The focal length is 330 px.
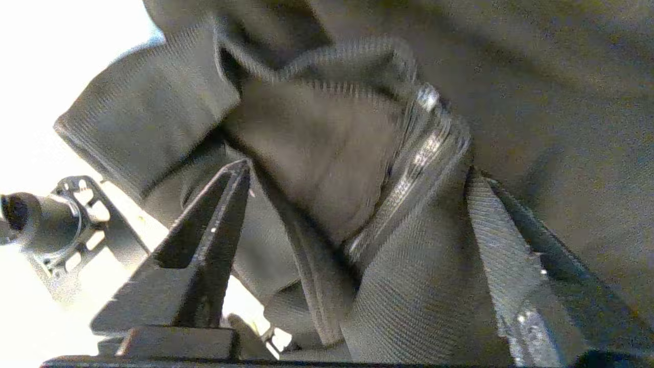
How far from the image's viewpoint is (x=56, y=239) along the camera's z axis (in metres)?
0.447

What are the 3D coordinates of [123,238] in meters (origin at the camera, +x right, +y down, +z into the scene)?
(-0.310, 0.081, 0.494)

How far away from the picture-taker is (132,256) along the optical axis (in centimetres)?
48.9

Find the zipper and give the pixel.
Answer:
(424,148)

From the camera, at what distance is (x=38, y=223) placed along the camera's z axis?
0.416 m

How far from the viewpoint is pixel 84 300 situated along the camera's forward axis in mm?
483

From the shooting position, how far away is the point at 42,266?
49.1 cm

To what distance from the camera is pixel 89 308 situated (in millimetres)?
479

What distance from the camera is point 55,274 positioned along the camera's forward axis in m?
0.489

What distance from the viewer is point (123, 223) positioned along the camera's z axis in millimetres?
498
